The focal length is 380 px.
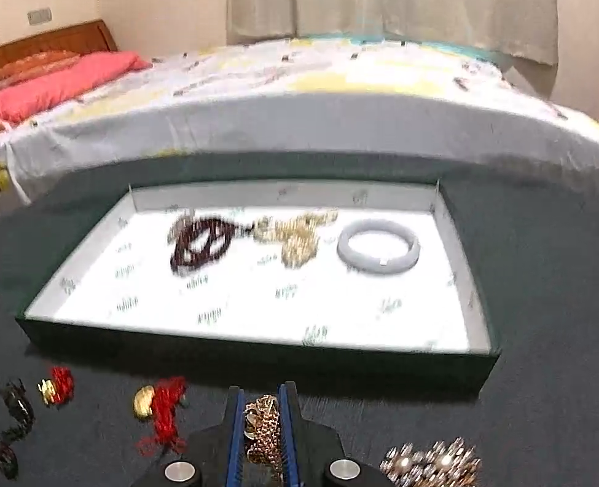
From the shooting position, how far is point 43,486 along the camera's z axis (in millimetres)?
144

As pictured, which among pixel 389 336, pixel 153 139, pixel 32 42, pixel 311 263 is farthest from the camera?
pixel 32 42

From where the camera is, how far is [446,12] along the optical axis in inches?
56.44

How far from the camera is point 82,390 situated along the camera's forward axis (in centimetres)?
20.4

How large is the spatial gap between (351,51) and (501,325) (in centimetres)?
118.5

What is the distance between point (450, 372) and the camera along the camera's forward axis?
18.7 cm

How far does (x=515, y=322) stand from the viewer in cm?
23.9

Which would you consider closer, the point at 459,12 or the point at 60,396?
the point at 60,396

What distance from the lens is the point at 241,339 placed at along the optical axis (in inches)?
7.52

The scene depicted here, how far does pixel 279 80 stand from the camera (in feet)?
2.224

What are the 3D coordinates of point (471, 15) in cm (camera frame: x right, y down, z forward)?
(81.9, -110.1, 140.0)

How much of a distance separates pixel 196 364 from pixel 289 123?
435 mm

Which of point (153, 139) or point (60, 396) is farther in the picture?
point (153, 139)

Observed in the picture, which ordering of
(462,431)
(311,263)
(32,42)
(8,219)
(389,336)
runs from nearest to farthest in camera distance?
(462,431) < (389,336) < (311,263) < (8,219) < (32,42)

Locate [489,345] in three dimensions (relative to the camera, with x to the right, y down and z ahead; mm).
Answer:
(109, 53, 189)

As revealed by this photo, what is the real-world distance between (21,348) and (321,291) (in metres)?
0.247

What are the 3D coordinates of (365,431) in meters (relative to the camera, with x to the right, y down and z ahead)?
(0.037, 0.097, 0.179)

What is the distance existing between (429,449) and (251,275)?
0.598ft

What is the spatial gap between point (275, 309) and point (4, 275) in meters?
0.320

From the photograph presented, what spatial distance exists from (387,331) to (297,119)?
1.331 feet

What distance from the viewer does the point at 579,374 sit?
19.4cm

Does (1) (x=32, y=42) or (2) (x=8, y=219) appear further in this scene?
(1) (x=32, y=42)

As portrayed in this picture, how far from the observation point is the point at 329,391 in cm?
20.2
